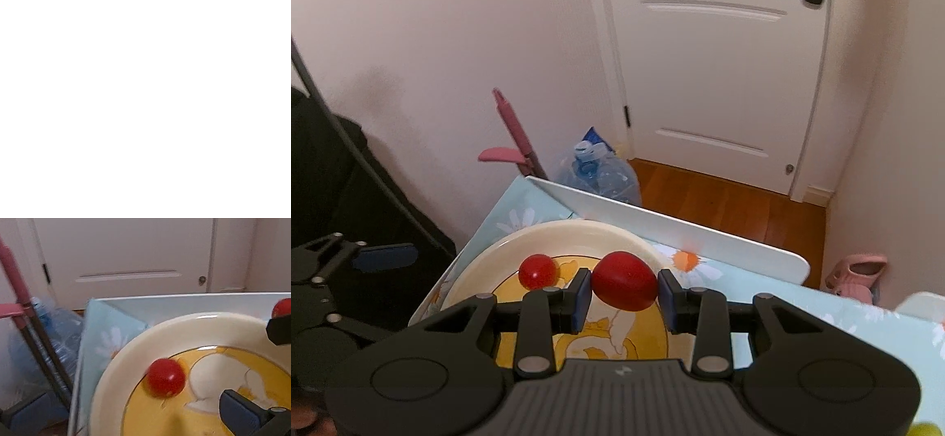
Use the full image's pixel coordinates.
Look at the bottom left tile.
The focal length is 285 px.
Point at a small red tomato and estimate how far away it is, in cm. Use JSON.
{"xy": [166, 377], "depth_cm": 21.7}
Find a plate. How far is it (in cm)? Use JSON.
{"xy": [214, 325], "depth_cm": 25.4}
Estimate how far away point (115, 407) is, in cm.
21.2
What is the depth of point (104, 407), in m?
0.200
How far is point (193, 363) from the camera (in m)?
0.251
